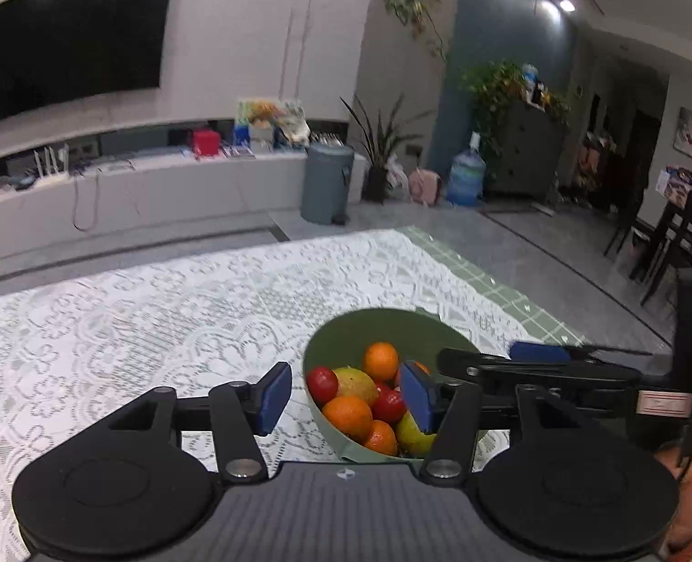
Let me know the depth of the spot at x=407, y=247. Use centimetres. Approximately 73.3 cm.
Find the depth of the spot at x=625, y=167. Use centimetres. Approximately 352.5 cm.
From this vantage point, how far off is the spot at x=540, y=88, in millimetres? Approximately 2567 mm.
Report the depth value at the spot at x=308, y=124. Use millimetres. Approximately 1949 mm.
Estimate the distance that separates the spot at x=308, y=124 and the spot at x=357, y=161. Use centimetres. Approximately 40.2 cm.
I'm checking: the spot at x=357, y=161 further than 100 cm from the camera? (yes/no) Yes.
